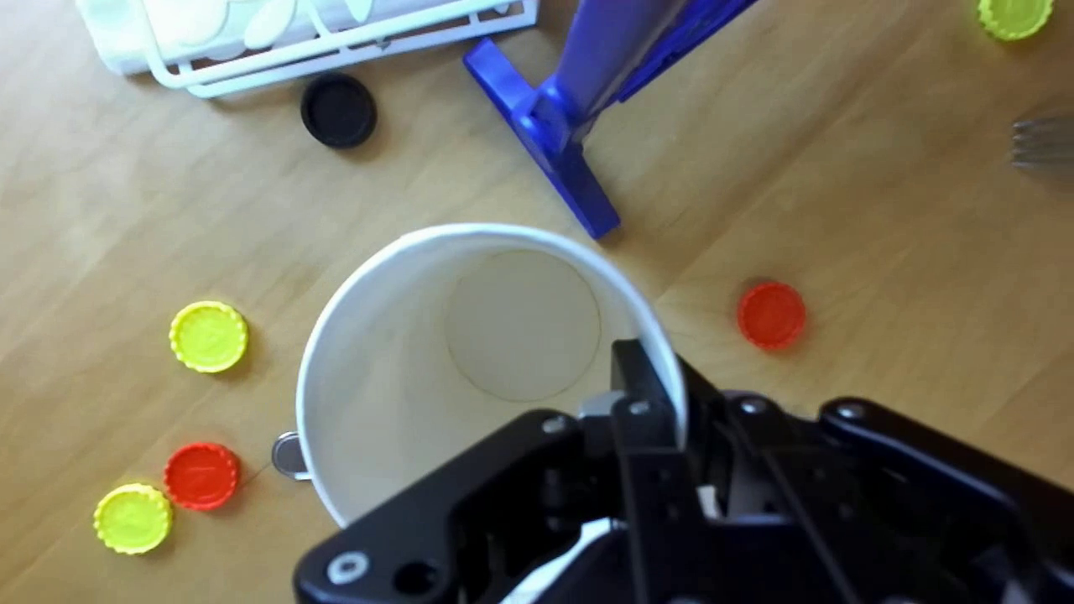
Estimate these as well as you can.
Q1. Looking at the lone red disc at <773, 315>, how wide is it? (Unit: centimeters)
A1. 3.6 centimeters

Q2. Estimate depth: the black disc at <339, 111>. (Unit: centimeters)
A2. 26.9 centimeters

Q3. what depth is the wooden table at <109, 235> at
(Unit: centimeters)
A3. 27.4 centimeters

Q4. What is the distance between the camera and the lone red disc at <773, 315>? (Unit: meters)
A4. 0.297 meters

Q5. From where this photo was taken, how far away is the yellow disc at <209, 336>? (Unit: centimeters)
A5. 27.7 centimeters

